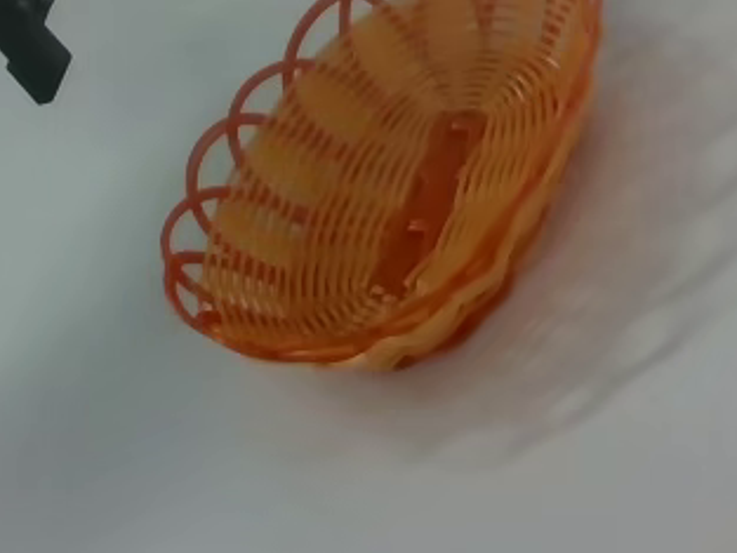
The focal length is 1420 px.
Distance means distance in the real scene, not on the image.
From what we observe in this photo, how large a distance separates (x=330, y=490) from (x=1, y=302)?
20.0 centimetres

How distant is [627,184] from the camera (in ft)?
1.42

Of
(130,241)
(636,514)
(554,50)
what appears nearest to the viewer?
(636,514)

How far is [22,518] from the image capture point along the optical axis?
462 millimetres

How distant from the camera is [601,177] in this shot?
44.0 cm

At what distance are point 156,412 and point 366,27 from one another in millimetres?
148

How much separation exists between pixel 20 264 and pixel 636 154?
0.25 metres

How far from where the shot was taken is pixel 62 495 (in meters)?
0.46

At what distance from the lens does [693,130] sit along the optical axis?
435 mm

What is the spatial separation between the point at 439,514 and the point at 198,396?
107mm

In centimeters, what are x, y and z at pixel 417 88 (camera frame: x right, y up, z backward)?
(1.7, 6.3, -47.6)

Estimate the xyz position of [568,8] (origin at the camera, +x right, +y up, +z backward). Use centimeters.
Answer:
(6.1, 8.3, -44.3)

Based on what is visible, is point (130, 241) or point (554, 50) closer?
point (554, 50)

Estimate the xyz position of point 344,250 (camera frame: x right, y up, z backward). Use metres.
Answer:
(-0.007, 0.008, -0.449)

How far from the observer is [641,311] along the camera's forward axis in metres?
0.40

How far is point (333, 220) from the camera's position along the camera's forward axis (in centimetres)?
45.5

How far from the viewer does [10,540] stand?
0.46 metres

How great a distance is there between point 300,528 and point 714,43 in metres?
0.20

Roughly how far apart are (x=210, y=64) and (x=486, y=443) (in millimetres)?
257

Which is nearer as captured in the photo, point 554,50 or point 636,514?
point 636,514

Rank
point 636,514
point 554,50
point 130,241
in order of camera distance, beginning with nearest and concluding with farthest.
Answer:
1. point 636,514
2. point 554,50
3. point 130,241

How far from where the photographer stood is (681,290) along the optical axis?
397mm
